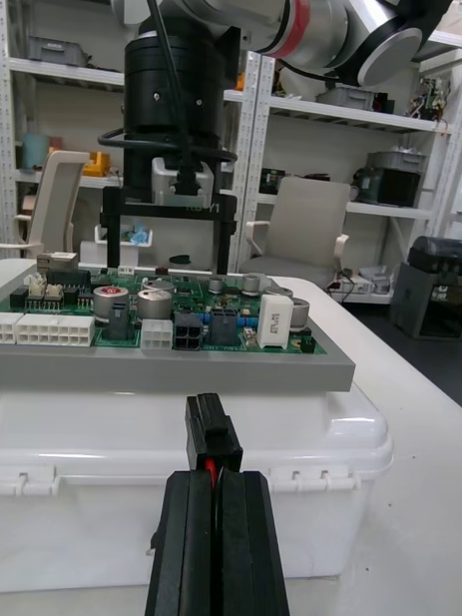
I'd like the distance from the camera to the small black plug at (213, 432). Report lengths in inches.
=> 4.2in.
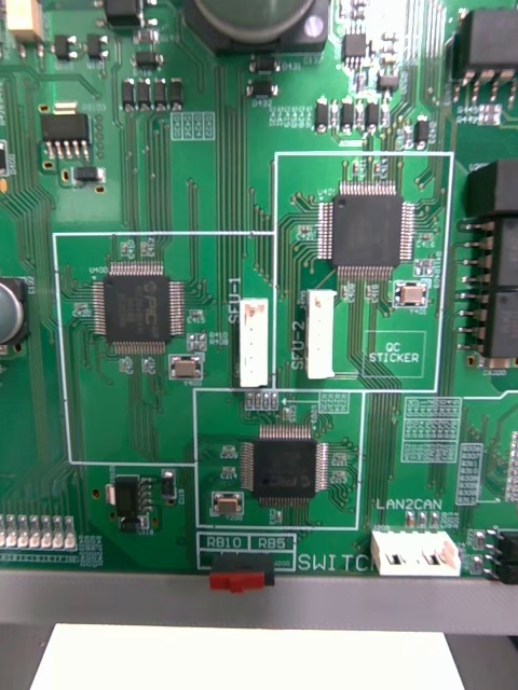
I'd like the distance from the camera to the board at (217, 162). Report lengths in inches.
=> 2.4in.
